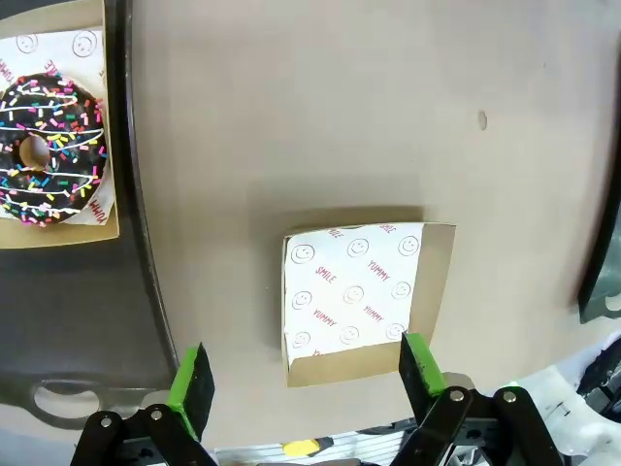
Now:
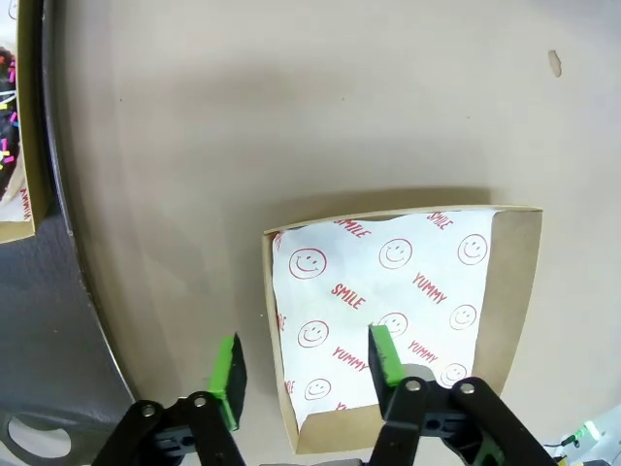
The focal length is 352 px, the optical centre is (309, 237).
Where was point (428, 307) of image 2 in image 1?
[377, 283]
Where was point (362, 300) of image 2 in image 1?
[334, 277]
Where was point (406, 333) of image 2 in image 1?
[362, 300]
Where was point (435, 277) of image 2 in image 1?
[382, 263]
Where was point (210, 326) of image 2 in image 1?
[231, 296]
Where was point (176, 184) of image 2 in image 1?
[218, 200]
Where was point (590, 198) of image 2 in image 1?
[498, 213]
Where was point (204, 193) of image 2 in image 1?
[237, 207]
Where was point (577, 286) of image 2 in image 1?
[487, 273]
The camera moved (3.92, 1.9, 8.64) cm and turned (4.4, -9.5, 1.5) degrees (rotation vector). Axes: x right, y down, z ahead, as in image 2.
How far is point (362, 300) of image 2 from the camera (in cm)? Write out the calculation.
In image 1: (334, 277)
Lens distortion: small
Without the rotation = (334, 277) rotated by (-4.4, 9.5, -1.5) degrees = (396, 305)
Parallax in x = 396 - 362 = 34 px
Pixels from centre = 396 - 309 = 87 px
Depth = (focal length * move right - pixels from centre * move ahead) / parallax = (352 * 3.92 - 87 * 8.64) / 34 = (1379.84 - 751.68) / 34 = 628.16 / 34 = 18.5 cm
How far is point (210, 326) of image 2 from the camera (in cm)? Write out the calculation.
In image 1: (231, 296)
Lens distortion: small
Without the rotation = (231, 296) rotated by (-4.4, 9.5, -1.5) degrees = (292, 324)
Parallax in x = 292 - 210 = 82 px
Pixels from centre = 292 - 309 = -17 px
Depth = (focal length * move right - pixels from centre * move ahead) / parallax = (352 * 3.92 - (-17) * 8.64) / 82 = (1379.84 - (-146.88)) / 82 = 1526.72 / 82 = 18.6 cm
